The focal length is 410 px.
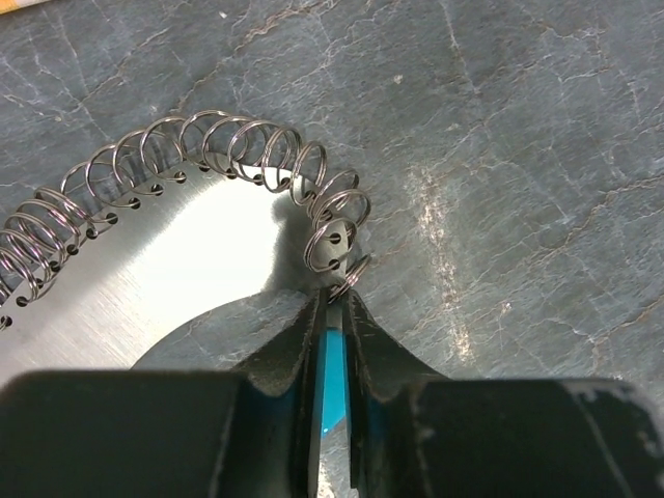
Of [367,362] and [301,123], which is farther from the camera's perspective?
[301,123]

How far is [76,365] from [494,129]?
181mm

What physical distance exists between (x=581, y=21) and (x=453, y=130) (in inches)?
2.26

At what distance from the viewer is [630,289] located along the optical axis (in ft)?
0.529

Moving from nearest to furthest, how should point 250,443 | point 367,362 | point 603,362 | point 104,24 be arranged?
point 250,443
point 367,362
point 104,24
point 603,362

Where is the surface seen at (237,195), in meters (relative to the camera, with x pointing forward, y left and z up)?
(0.145, 0.036, 0.020)

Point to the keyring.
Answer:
(259, 156)

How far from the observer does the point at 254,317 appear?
156 millimetres

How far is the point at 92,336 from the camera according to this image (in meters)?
0.154

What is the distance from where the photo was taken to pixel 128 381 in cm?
3.3

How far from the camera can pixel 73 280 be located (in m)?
0.149

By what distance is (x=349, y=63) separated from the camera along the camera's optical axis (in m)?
0.140

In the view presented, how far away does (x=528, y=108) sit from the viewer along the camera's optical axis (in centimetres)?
14.6

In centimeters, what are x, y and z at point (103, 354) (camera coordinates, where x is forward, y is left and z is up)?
(15.6, 9.1, -4.0)

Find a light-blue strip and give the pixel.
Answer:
(334, 363)

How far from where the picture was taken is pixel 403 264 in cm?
15.5

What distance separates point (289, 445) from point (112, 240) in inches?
4.86

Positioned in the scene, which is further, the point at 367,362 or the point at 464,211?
the point at 464,211

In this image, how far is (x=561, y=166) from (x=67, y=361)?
0.662 ft
